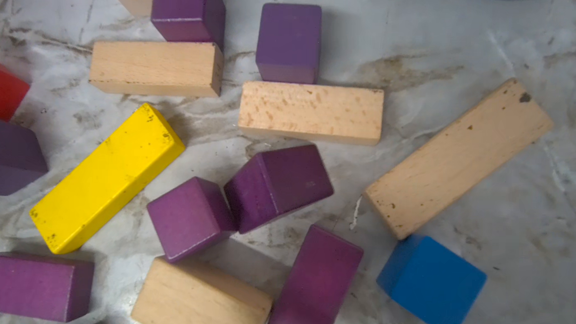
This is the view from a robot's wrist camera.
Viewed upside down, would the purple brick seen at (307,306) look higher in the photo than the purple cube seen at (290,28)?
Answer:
yes
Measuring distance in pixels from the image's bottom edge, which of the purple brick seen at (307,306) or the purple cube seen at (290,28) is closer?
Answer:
the purple brick
